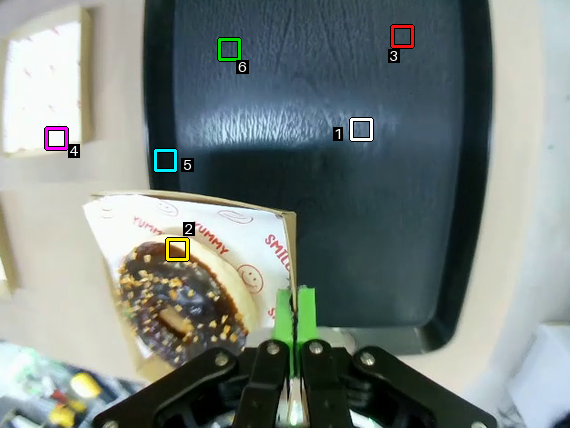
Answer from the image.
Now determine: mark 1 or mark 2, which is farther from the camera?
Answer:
mark 1
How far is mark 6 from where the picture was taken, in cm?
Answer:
25.1
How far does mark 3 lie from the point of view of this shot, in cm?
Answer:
23.7
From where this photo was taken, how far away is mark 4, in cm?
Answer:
29.1
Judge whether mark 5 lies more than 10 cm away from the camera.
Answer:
Yes
